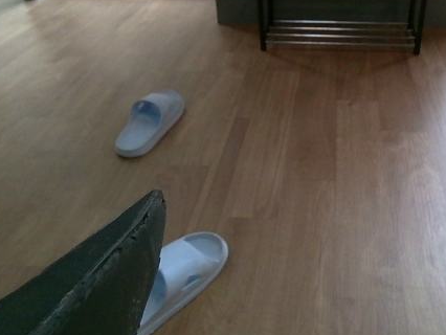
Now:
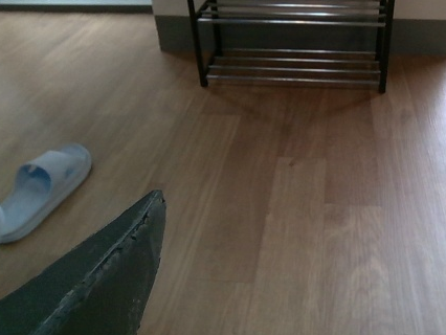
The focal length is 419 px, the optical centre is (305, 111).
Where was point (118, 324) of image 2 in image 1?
on the gripper
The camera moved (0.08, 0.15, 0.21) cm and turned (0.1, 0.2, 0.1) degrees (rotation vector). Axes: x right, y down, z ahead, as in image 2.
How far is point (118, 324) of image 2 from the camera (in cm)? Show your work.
Match in image 1: it moves with the camera, so can't triangulate
Estimated depth ≈ 7.9 cm
